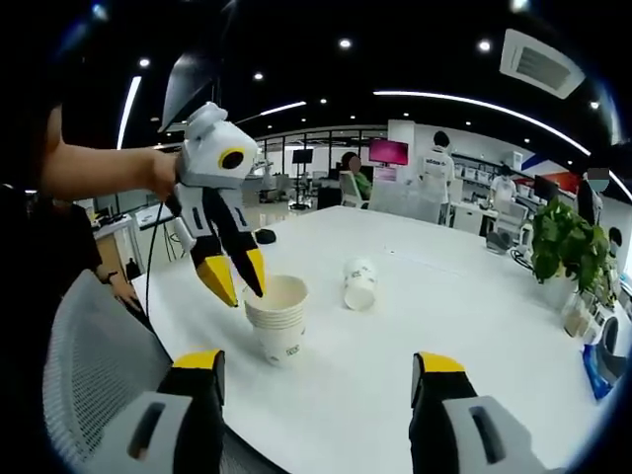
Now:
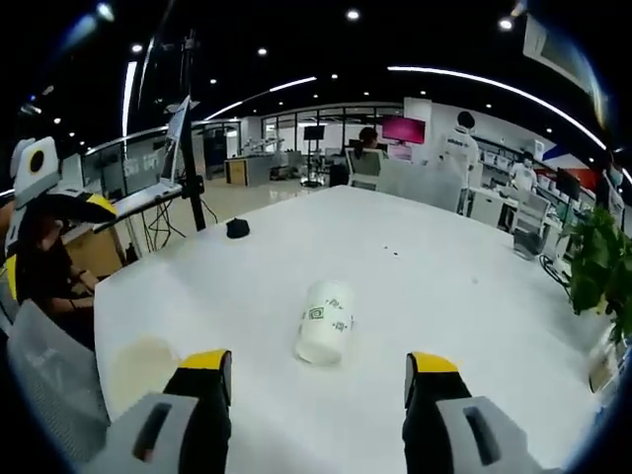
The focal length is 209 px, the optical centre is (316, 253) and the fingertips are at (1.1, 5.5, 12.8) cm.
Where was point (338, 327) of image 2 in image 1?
[370, 280]
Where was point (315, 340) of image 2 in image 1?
[359, 287]
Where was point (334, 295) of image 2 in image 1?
[363, 265]
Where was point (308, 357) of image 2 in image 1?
[351, 306]
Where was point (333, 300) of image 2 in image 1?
[364, 267]
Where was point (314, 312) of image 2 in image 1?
[354, 273]
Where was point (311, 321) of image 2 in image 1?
[353, 279]
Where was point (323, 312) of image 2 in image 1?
[360, 272]
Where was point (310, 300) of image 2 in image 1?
[349, 269]
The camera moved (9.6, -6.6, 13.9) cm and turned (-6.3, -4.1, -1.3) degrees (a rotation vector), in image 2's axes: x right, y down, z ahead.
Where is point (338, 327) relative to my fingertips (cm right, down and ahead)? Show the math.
Match in image 1: (370, 280)
Lens distortion: small
Without the rotation = (370, 280) rotated by (6.3, 4.1, 1.3) degrees = (385, 259)
Shift in y = 259 - 327 = -68 px
Pixels from centre = 259 - 253 = 6 px
Depth = (focal length * move down - pixels from centre * move ahead) / shift = (209 * (-6.6) - 6 * 13.9) / (-68) = (-1379.4 - 83.4) / (-68) = -1462.8 / (-68) = 21.5 cm
Right of the camera ~ 2.3 cm
Down from the camera ~ 8.1 cm
From the fingertips = (right, down, depth) - fingertips = (2.3, 8.1, 21.5) - (1.1, 5.5, 12.8) = (1.2, 2.6, 8.7) cm
Would the fingertips close on that exact spot? no
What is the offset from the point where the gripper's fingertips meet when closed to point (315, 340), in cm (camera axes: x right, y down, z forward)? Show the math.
Match in image 1: (359, 287)
Lens distortion: small
Without the rotation = (359, 287) rotated by (6.3, 4.1, 1.3) degrees = (374, 265)
Shift in y = 265 - 340 = -75 px
Pixels from centre = 265 - 253 = 12 px
Depth = (focal length * move down - pixels from centre * move ahead) / shift = (209 * (-6.6) - 12 * 13.9) / (-75) = (-1379.4 - 166.8) / (-75) = -1546.2 / (-75) = 20.6 cm
Right of the camera ~ -0.1 cm
Down from the camera ~ 9.2 cm
From the fingertips = (right, down, depth) - fingertips = (-0.1, 9.2, 20.6) - (1.1, 5.5, 12.8) = (-1.2, 3.7, 7.8) cm
Would the fingertips close on that exact spot? no
